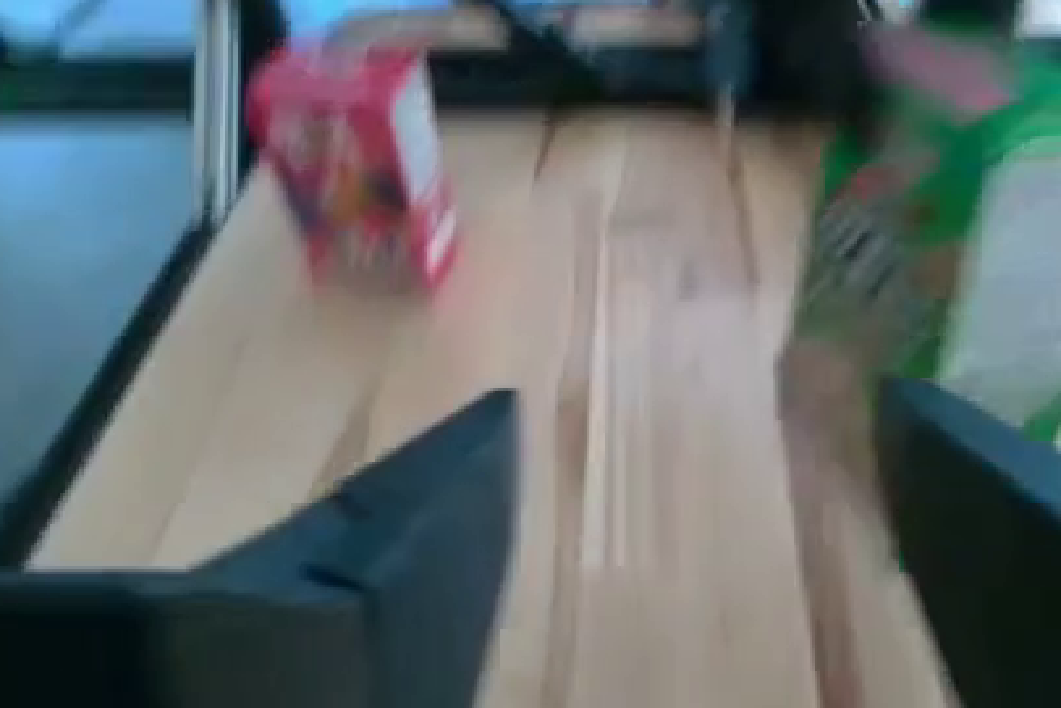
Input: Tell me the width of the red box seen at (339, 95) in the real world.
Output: 7.9 centimetres.
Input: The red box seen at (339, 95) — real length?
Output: 12.3 centimetres.
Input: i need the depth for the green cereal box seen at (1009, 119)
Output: 20.9 centimetres.
